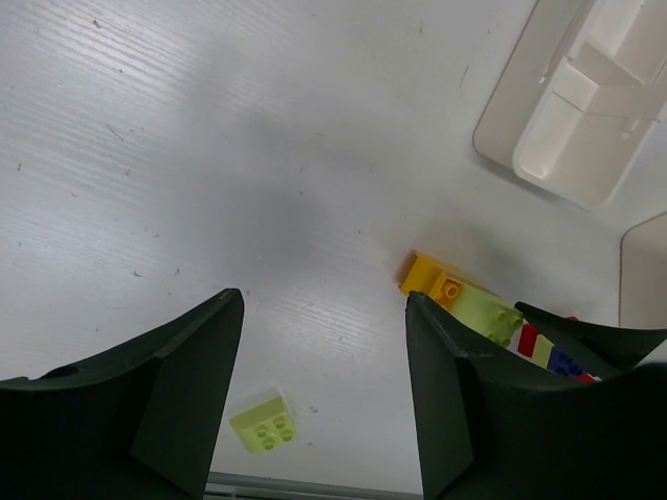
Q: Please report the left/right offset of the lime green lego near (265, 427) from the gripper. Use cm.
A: 5.0cm left
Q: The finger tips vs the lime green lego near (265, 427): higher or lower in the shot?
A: higher
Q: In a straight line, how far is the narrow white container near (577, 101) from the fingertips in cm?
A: 29.6cm
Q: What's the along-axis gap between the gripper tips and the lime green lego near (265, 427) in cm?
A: 1.9cm
